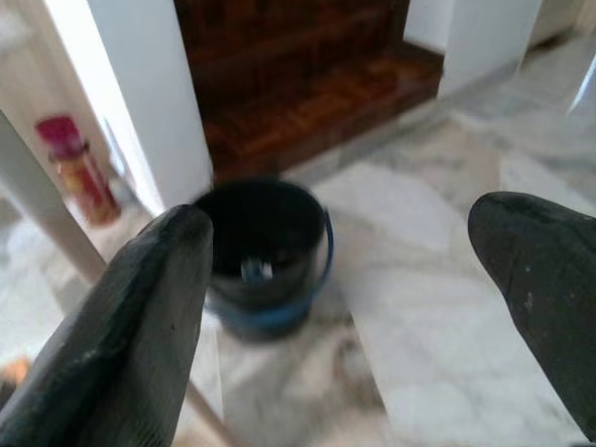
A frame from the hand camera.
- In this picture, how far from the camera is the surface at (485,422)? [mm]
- 768 mm
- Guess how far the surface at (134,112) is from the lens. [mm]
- 841 mm
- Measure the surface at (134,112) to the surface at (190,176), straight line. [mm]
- 207 mm
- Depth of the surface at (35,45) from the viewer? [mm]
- 1051 mm
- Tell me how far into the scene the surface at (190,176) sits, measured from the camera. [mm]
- 998 mm
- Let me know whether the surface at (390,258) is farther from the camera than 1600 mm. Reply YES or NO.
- NO
